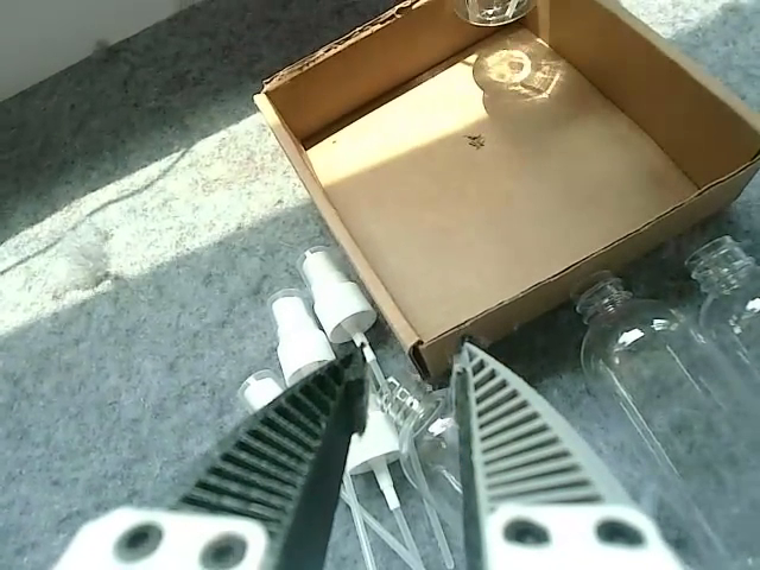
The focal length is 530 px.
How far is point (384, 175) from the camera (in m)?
0.267
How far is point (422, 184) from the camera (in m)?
0.260
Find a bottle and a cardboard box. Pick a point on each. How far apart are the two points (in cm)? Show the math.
Bottle: at (666, 374), depth ≈ 20.3 cm
Cardboard box: at (483, 166), depth ≈ 25.7 cm
Gap in the image plane ≈ 10.7 cm
Depth gap = 25.7 − 20.3 = 5.4 cm
Distance = √(gap in the image plane² + depth gap²) = √(10.7² + 5.4²) = 12.0 cm
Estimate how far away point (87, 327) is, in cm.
27.0
